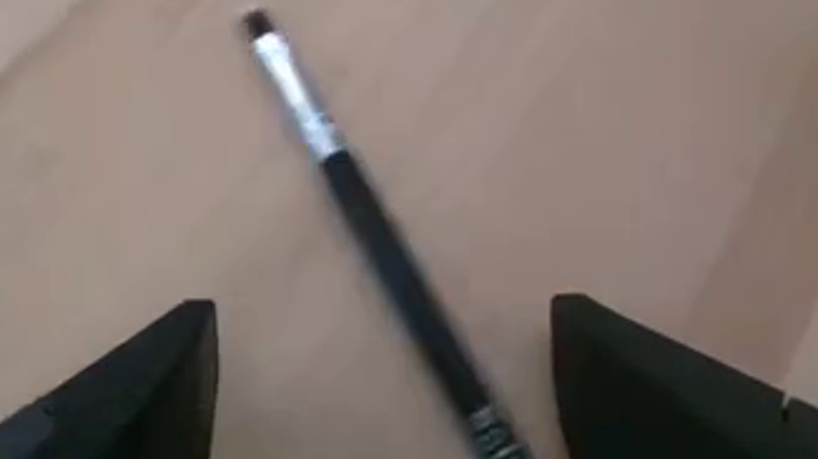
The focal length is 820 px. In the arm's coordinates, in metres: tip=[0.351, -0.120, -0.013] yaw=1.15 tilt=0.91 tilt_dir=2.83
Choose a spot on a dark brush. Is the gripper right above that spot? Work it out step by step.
Dark brush: pixel (382, 244)
Going straight down, the gripper lands at: (390, 342)
Offset right in the image: about 0.000 m
Offset up in the image: about 0.013 m
Image right, in the arm's axes = (cos(yaw), sin(yaw)) = (cos(1.15), sin(1.15)) = (0.408, 0.913)
Image up, in the arm's axes = (-sin(yaw), cos(yaw)) = (-0.913, 0.408)
Move = offset right * image right + offset up * image up = 0.000 * (0.408, 0.913) + 0.013 * (-0.913, 0.408) = (-0.012, 0.005) m
Target = tip + move = (0.351, -0.120) + (-0.012, 0.005) = (0.339, -0.115) m
Distance to move = sqrt((-0.012)^2 + 0.005^2) = 0.013 m
Lined up (within 0.02 m)? 0.013 < 0.02, so yes
